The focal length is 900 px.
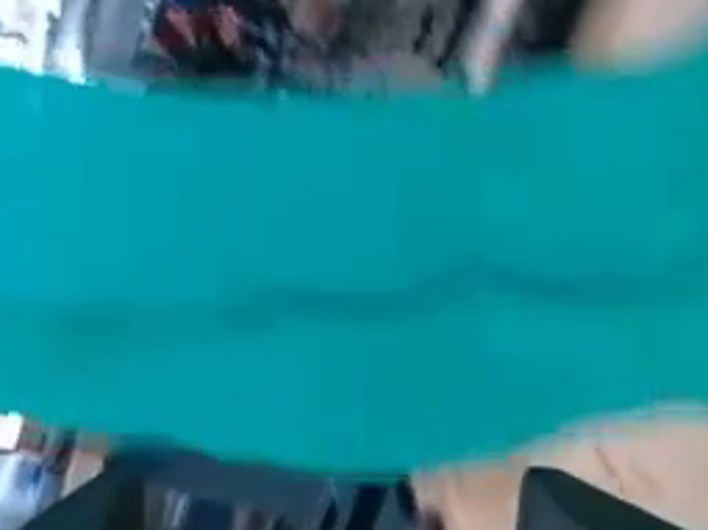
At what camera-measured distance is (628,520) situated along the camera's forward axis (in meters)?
0.085

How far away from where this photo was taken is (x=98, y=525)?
0.078m

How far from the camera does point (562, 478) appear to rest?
9.7 centimetres

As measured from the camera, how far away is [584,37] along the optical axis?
526mm

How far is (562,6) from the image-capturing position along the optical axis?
20.45 inches

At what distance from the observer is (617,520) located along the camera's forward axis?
0.086 m

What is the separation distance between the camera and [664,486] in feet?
1.070

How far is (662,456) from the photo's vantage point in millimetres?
334
